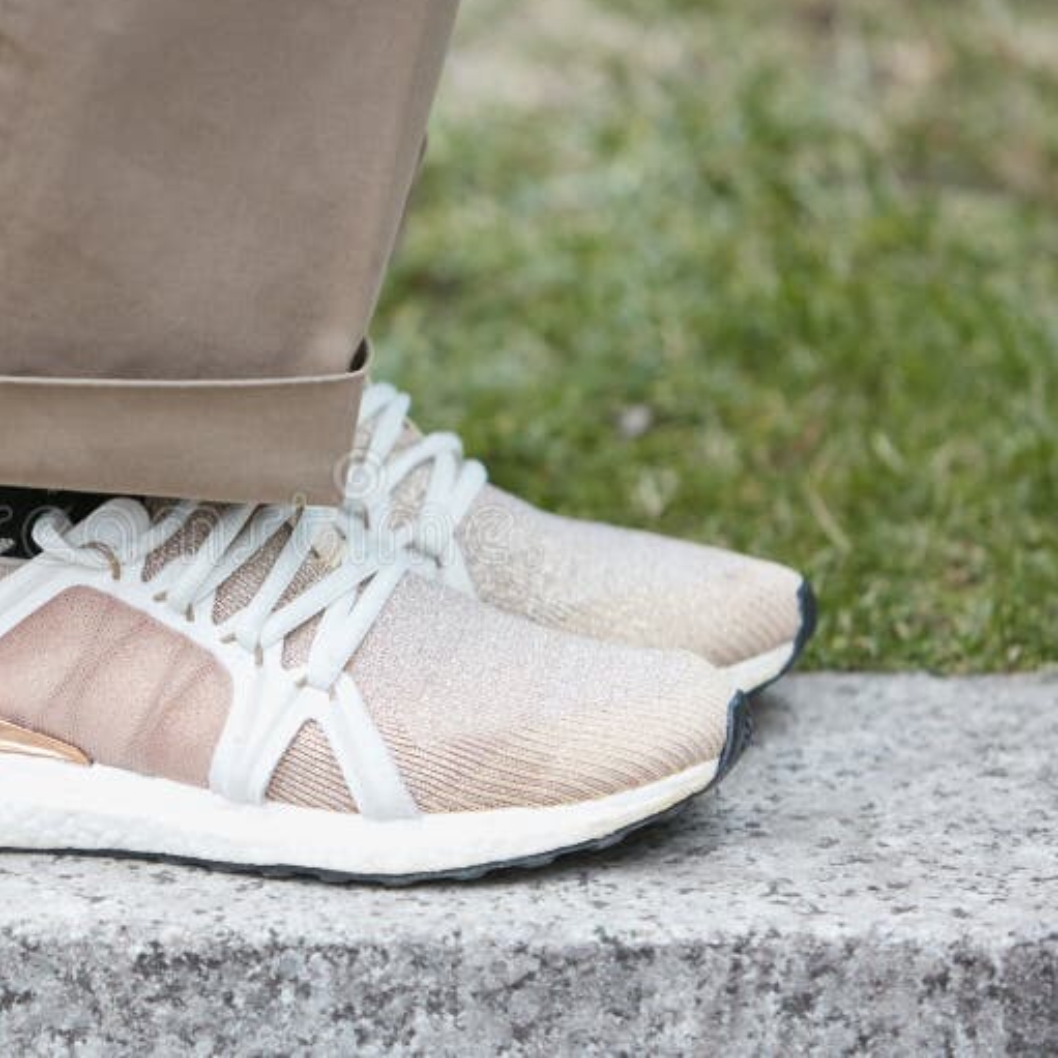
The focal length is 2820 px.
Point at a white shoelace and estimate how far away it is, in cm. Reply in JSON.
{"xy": [230, 551], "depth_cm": 77.6}
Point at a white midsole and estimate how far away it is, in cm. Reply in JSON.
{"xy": [102, 800], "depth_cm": 77.3}
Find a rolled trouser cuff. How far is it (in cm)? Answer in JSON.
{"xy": [34, 423], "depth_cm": 72.8}
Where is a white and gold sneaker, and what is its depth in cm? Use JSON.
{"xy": [187, 694], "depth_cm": 76.8}
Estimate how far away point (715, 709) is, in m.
0.76
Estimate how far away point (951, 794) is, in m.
0.81
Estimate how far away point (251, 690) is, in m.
0.76
